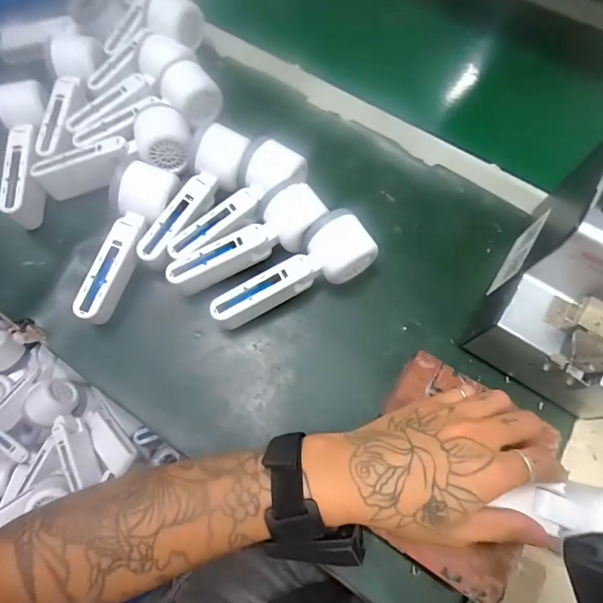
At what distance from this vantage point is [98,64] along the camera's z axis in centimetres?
44.6

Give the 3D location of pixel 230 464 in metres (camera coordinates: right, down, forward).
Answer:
(-0.049, 0.112, 0.270)

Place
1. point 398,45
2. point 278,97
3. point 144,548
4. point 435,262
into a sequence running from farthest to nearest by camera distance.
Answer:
point 398,45 > point 278,97 > point 435,262 > point 144,548

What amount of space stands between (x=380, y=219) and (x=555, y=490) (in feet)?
0.924

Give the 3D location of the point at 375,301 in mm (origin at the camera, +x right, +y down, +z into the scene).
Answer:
(74, 0, 394)

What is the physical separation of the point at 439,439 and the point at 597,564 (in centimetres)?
9.7

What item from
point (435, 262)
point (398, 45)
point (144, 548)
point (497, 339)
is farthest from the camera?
point (398, 45)

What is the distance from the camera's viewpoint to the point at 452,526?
0.245 m

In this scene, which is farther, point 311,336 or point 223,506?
point 311,336

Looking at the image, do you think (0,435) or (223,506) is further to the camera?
(0,435)

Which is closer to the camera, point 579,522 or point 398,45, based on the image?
point 579,522

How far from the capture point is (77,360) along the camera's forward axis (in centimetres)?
36.8

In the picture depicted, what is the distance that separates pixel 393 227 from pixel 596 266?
0.191 m

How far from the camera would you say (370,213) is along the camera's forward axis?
0.422m

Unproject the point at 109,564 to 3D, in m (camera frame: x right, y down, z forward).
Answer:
(-0.119, 0.163, 0.244)

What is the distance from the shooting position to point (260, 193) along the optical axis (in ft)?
1.287

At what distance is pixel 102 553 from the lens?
0.797 ft

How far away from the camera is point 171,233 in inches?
14.86

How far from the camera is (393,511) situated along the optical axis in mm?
244

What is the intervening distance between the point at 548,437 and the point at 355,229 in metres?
0.237

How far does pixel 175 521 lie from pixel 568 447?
13.07 inches

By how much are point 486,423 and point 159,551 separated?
0.227 meters

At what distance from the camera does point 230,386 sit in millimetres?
366
